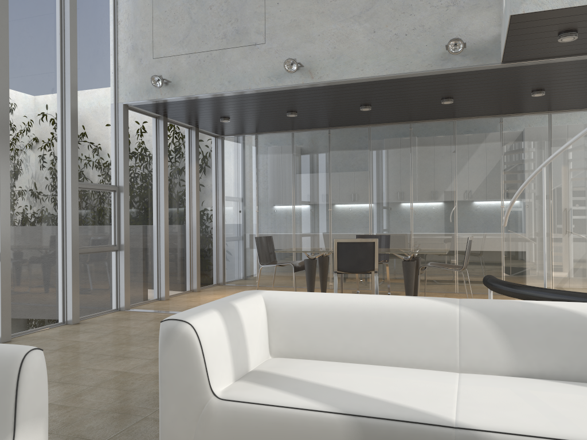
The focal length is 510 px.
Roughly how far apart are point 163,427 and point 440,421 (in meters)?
1.22

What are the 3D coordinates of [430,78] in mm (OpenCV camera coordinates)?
(1502, -1558, 5583)

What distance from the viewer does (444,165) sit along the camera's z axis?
26.0 ft

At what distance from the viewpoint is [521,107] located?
7083mm

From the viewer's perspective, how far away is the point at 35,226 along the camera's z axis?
17.7ft

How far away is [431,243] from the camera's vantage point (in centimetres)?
797

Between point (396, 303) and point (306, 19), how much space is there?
411 centimetres

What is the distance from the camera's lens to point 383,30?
547 cm

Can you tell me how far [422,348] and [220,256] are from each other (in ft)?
22.6

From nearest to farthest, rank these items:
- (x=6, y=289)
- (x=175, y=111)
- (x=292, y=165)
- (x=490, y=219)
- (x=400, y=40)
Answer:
(x=6, y=289) < (x=400, y=40) < (x=175, y=111) < (x=490, y=219) < (x=292, y=165)

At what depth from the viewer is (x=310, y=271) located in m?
6.82

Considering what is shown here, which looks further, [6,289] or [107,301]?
[107,301]

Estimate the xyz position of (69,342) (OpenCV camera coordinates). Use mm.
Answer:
(-2141, 1171, 4863)

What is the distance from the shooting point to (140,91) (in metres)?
6.50

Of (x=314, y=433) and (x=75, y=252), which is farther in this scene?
(x=75, y=252)

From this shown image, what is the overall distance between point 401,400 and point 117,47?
606 centimetres

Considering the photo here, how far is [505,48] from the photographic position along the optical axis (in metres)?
4.66

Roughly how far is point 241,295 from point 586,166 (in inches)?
250

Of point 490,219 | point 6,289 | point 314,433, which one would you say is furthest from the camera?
point 490,219

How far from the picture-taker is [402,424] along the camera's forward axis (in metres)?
1.95

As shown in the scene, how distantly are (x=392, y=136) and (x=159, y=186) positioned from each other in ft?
12.2

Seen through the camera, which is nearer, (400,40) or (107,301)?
(400,40)

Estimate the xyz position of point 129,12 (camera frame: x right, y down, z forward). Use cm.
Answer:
(-211, -267, 655)
